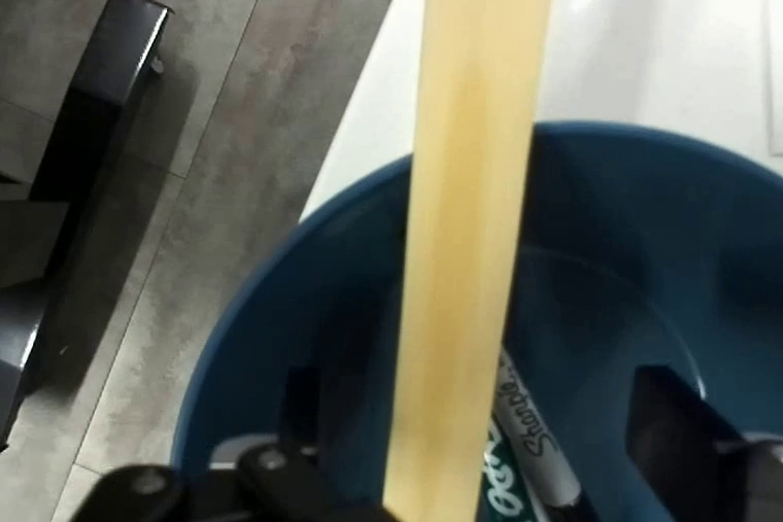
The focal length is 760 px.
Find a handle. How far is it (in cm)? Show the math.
Position in the image: (467, 199)
Edges: (406, 237), (516, 251)
Apparent size = √((516 - 406)² + (251 - 237)²) = 111 px
Real size ≈ 2.2 cm
Distance = focal length × real size / apparent size = 760 × 2.2 / 111 = 15.1 cm
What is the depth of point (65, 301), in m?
1.073
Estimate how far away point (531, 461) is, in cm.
20.2
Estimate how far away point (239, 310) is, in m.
0.160
